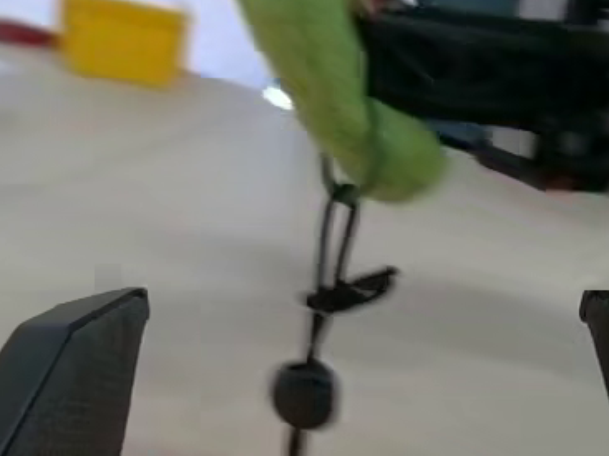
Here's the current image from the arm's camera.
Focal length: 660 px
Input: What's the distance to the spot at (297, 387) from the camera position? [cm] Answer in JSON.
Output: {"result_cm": 12.7}
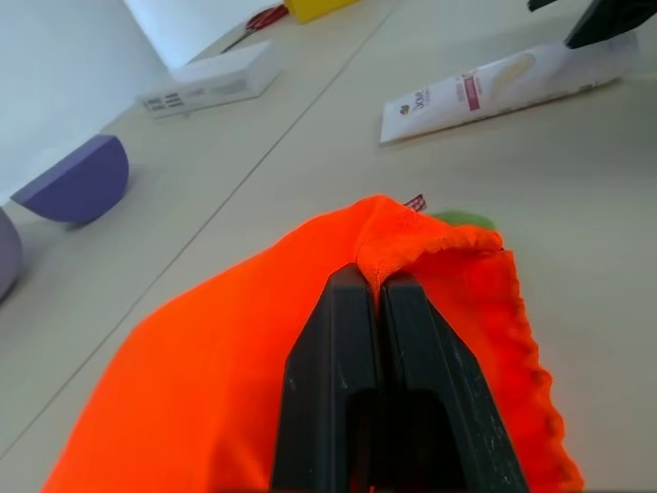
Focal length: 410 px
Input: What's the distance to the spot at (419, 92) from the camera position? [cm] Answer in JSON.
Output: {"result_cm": 28.5}
